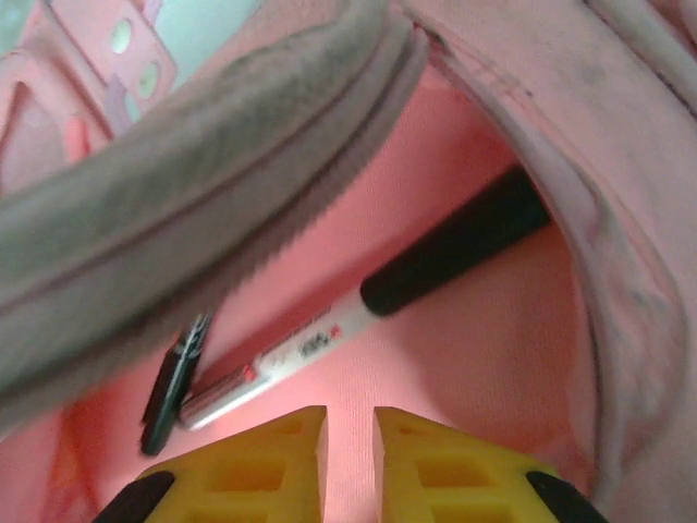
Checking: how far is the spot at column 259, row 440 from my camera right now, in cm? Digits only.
7.4

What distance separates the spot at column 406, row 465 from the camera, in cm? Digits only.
6.6

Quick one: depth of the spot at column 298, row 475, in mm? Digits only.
63

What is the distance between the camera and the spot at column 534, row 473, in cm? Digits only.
6.3

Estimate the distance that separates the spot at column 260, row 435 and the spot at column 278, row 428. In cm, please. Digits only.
0.4

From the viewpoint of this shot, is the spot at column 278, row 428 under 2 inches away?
Nope.

